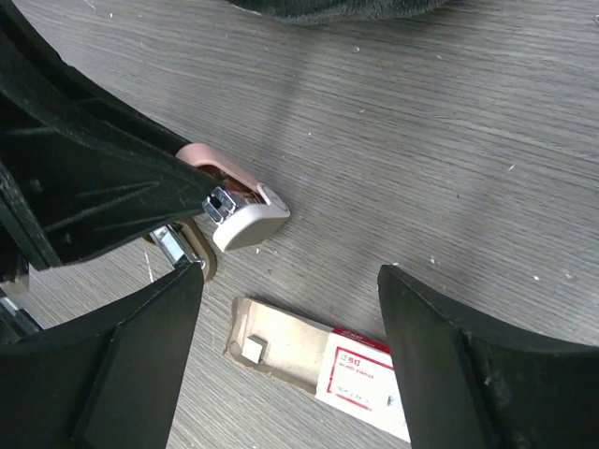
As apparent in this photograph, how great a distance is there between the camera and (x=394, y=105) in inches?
7.61

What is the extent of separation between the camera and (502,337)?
0.246 ft

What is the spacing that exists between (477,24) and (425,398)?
172 mm

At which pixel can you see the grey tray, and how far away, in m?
(281, 337), 0.221 m

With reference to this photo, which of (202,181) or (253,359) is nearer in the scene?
(202,181)

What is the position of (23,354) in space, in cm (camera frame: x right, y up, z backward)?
(-4.0, -1.9, -5.4)

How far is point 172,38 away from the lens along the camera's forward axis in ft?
0.882

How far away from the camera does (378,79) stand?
0.198 meters

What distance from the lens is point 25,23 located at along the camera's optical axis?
12.9 cm

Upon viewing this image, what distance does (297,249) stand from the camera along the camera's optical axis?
0.719 feet

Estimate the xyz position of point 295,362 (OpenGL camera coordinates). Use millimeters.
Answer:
(0, -79, -217)

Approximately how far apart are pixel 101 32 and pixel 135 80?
6.5 centimetres

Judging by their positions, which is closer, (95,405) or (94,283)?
(95,405)

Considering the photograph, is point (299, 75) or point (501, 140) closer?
point (501, 140)

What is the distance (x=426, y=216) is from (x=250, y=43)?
157 millimetres

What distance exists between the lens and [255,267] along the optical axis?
0.232m

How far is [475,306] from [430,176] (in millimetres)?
67

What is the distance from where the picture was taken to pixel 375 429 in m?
0.196
